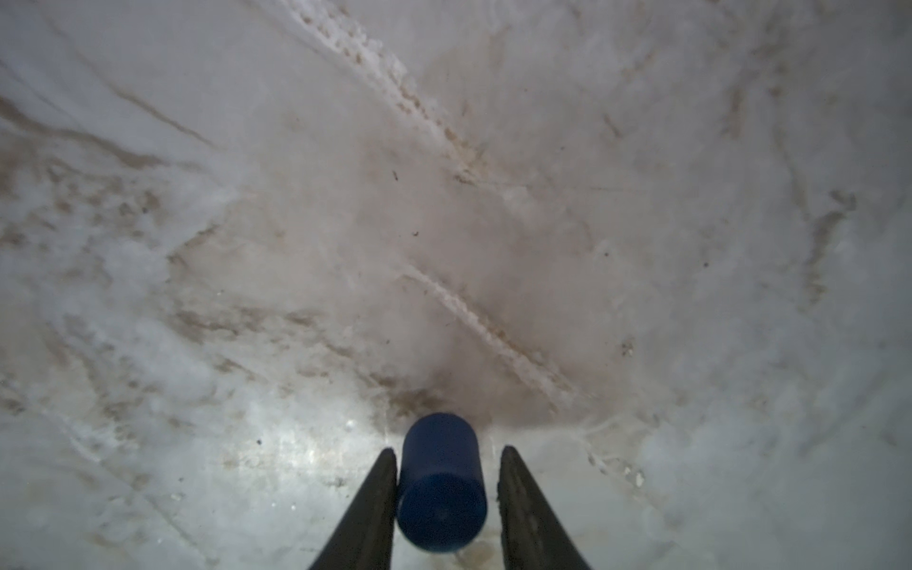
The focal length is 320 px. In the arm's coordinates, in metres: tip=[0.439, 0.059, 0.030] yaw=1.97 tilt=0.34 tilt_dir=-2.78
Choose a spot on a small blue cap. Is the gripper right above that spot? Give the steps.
Small blue cap: pixel (442, 488)
Going straight down, the gripper lands at: (445, 464)
Error right in the picture ≈ -0.001 m
Error up in the picture ≈ 0.002 m
Picture right, in the arm's axes = (cos(yaw), sin(yaw)) = (cos(1.97), sin(1.97)) = (-0.389, 0.921)
Picture up, in the arm's axes = (-sin(yaw), cos(yaw)) = (-0.921, -0.389)
Move = error right · picture right + error up · picture up = -0.001 · (-0.389, 0.921) + 0.002 · (-0.921, -0.389) = (-0.001, -0.002) m
Goal = tip + move = (0.439, 0.059) + (-0.001, -0.002) = (0.438, 0.057) m
Distance to move = √((-0.001)² + (-0.002)²) = 0.002 m
Lined up (within 0.02 m)? 0.002 < 0.02, so yes
